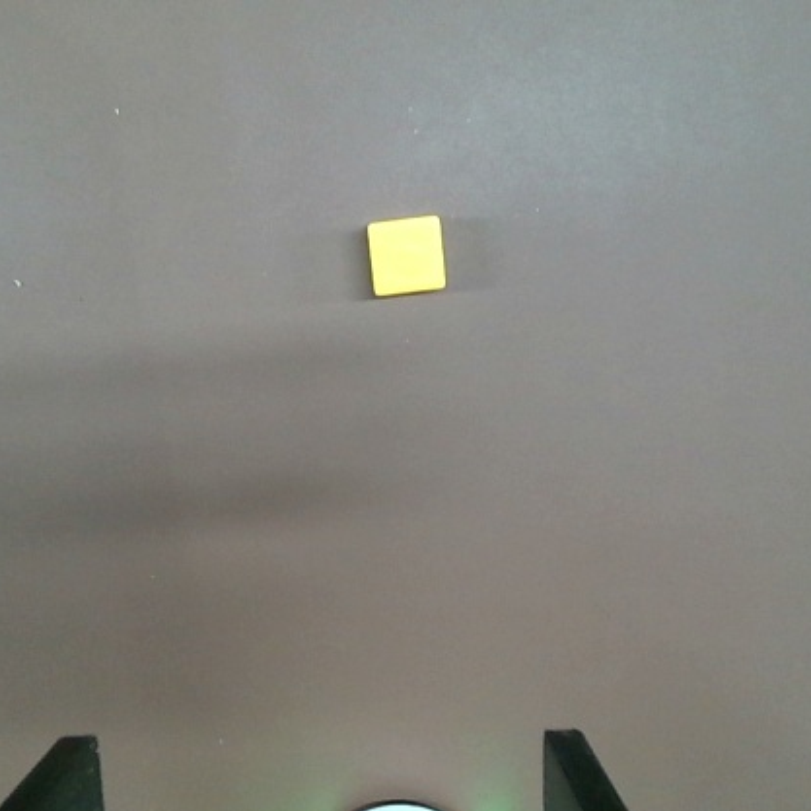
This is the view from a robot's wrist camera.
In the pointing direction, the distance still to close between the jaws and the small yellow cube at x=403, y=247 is 39.3 centimeters.
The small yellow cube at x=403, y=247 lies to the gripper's right.
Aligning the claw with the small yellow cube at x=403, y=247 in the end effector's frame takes 3.7 centimeters to the right and 17.3 centimeters up.
